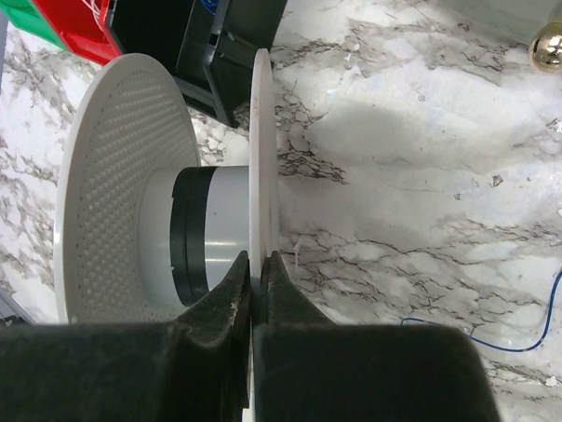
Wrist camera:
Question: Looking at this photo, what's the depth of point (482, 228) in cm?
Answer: Roughly 24.5 cm.

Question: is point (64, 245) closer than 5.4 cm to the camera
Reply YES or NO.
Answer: NO.

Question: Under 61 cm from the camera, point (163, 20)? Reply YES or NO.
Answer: YES.

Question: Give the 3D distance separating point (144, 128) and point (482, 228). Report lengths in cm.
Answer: Roughly 22.0 cm.

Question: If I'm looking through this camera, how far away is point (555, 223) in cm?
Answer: Roughly 22.5 cm.

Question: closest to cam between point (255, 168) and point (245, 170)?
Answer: Point (255, 168).

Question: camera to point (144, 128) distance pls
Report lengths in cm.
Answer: Roughly 17.6 cm.

